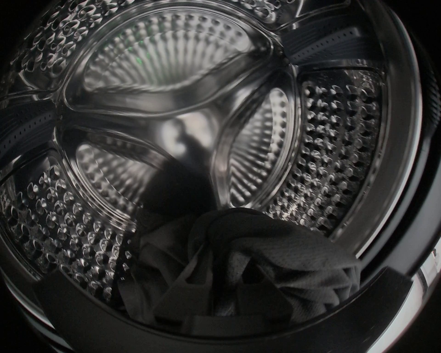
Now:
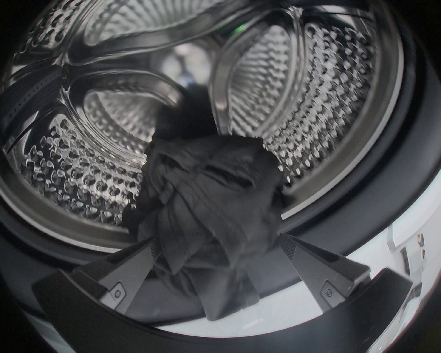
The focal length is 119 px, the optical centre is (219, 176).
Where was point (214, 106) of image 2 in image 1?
[212, 179]
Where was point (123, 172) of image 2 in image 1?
[112, 236]
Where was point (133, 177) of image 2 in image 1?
[121, 240]
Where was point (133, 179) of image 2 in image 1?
[121, 243]
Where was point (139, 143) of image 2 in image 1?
[131, 204]
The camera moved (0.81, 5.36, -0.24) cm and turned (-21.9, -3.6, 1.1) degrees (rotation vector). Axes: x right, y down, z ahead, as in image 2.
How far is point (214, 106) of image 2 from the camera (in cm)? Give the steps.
Match in image 1: (212, 179)
Lens distortion: too large to triangulate
Estimated depth ≈ 19.5 cm
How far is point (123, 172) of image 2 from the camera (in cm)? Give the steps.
Match in image 1: (112, 236)
Lens distortion: too large to triangulate
Estimated depth ≈ 21.9 cm
